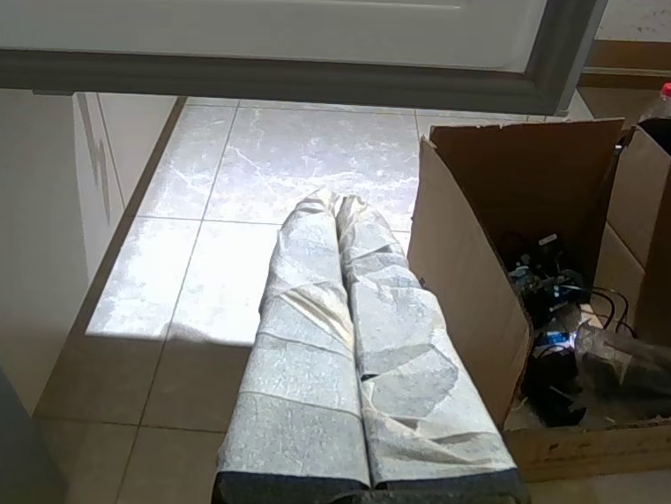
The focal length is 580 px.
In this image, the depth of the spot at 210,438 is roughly 106.1cm.
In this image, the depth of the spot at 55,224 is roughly 106.3cm.
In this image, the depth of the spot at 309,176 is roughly 172.7cm.
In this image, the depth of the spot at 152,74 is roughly 34.6cm.
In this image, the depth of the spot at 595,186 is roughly 124.9cm.
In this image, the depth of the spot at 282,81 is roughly 34.9cm.
